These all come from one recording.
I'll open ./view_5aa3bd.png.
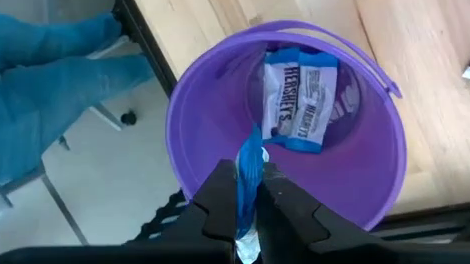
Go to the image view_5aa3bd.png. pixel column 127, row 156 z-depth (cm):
154
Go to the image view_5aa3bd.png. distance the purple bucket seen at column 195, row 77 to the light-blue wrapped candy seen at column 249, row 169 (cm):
12
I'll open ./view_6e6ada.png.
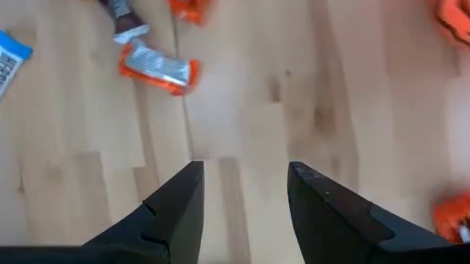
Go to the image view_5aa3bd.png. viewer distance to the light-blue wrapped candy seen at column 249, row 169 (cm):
10
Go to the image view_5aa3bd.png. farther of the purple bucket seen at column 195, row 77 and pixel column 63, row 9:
pixel column 63, row 9
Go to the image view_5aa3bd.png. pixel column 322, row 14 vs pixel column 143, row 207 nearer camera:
pixel column 322, row 14
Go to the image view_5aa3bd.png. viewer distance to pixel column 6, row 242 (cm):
229
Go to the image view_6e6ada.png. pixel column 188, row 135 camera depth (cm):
30
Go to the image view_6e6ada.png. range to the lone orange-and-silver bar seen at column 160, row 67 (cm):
27
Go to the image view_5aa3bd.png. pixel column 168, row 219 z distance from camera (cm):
51
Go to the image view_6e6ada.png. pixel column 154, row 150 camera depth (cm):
30
